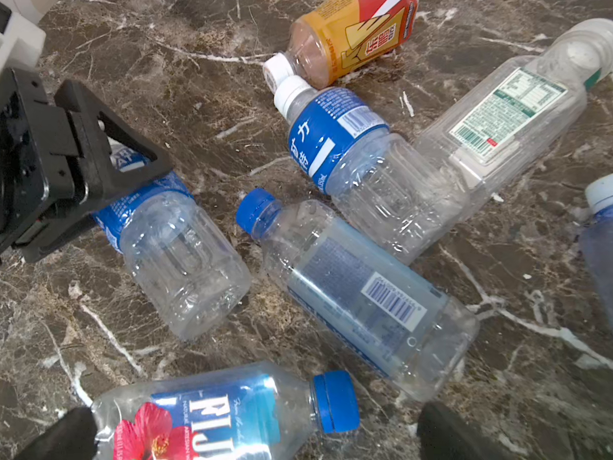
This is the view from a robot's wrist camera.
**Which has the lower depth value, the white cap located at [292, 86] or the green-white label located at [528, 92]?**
the green-white label

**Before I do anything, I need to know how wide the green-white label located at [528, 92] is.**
2.9 cm

